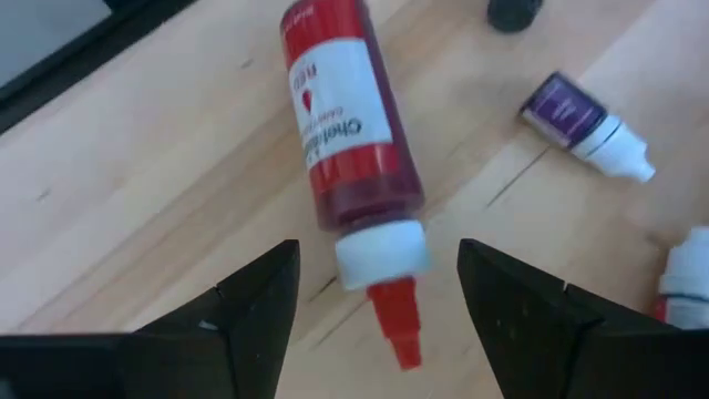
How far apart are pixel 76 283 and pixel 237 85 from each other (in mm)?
95

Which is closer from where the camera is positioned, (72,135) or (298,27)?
(298,27)

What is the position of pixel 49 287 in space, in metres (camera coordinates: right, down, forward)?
(-0.108, 0.031, 0.127)

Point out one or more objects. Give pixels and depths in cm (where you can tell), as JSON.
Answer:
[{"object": "black cap", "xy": [512, 12]}, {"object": "purple bottle", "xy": [582, 115], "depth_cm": 12.3}, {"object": "red food coloring bottle", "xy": [349, 156], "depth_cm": 10.6}]

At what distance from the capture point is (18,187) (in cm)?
13.9

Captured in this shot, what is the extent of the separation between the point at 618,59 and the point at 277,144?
0.15 meters

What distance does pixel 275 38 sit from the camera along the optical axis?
156 millimetres

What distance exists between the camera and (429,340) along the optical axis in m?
0.12

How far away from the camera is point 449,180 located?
0.14 meters

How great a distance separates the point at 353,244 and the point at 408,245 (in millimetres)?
16

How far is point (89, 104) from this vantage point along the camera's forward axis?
148 mm

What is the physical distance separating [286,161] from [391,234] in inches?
2.27

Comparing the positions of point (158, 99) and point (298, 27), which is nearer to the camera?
point (298, 27)

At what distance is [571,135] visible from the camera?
0.13 metres

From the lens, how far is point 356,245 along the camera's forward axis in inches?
4.07

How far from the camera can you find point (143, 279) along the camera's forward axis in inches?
5.02

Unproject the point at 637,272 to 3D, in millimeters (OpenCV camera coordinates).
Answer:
(100, 25, 125)

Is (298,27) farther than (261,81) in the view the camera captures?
No
